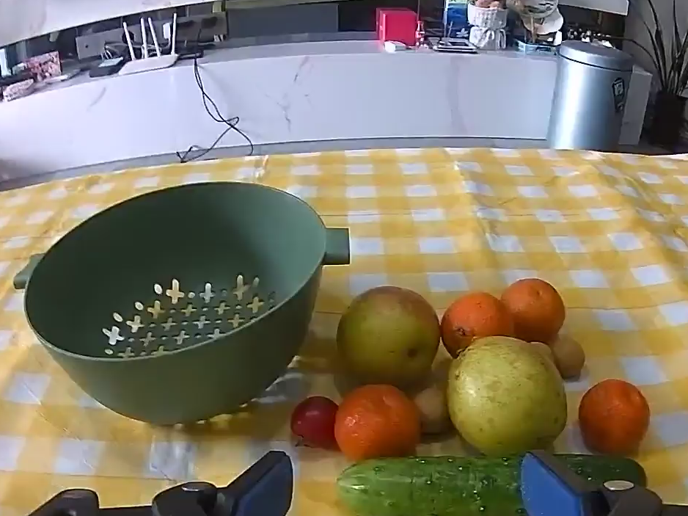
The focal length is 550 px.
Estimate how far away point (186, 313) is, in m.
0.40
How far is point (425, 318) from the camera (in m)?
0.32
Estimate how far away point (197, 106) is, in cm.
161.1
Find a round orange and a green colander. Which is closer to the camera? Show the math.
Round orange: pixel (376, 422), depth ≈ 27.9 cm
Green colander: pixel (173, 306), depth ≈ 40.2 cm
Compare the depths: 27.9 < 40.2
Answer: round orange
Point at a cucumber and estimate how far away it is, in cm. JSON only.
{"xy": [430, 495], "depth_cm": 25.2}
